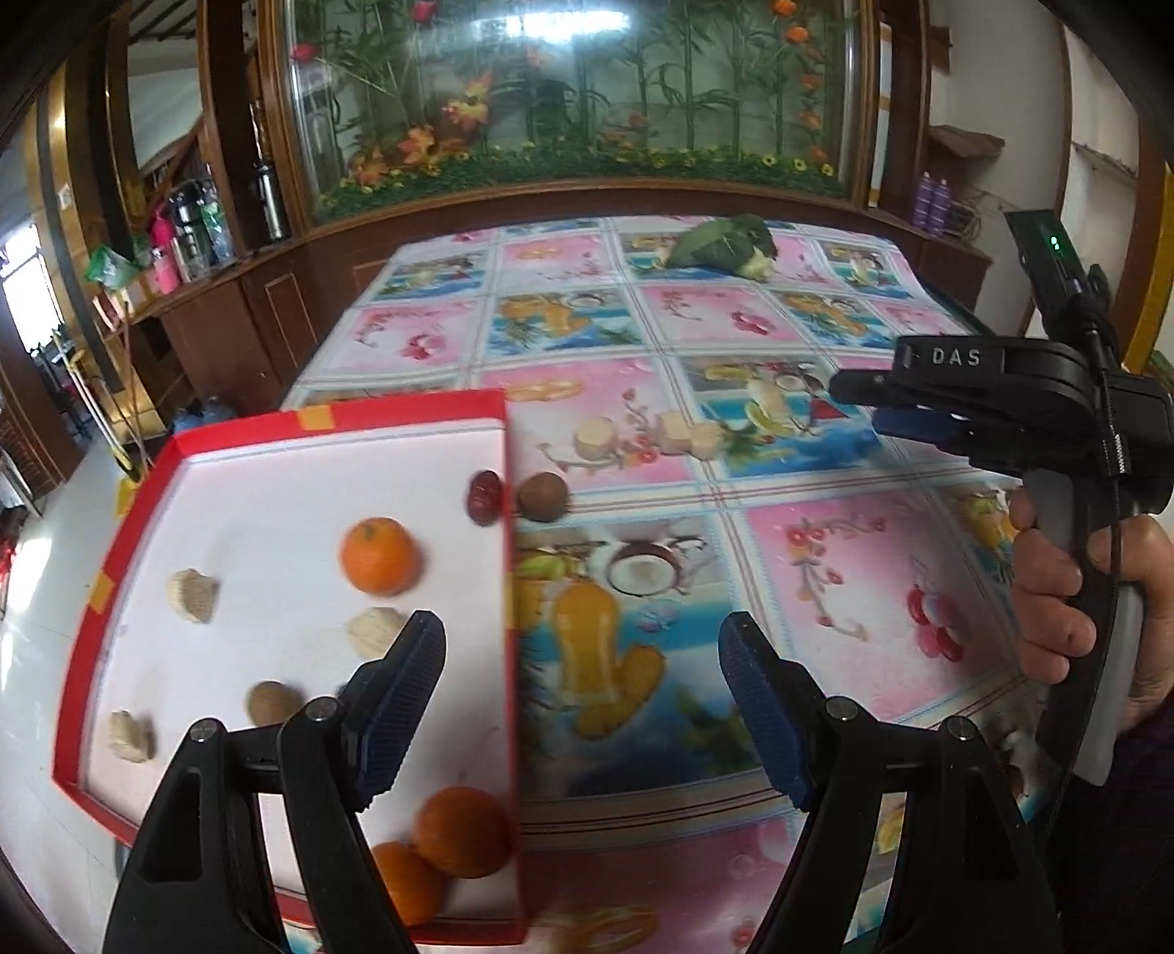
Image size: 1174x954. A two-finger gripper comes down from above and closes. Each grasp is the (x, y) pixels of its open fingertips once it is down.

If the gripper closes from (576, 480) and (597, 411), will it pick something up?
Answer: Yes

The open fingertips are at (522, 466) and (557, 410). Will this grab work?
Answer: No

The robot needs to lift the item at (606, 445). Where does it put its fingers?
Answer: [[557, 444], [636, 443]]

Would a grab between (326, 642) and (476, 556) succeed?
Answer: No

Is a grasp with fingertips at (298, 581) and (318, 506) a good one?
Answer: No

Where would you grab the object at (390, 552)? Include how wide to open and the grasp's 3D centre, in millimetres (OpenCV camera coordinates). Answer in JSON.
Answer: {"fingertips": [[330, 585], [442, 551]], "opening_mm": 57, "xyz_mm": [-90, 33, 192]}

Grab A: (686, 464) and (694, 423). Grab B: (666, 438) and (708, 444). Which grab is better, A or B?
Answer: A

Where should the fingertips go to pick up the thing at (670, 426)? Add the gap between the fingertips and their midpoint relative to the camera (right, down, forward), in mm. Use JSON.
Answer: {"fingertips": [[625, 418], [752, 467]], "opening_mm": 82, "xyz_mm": [60, -32, 256]}

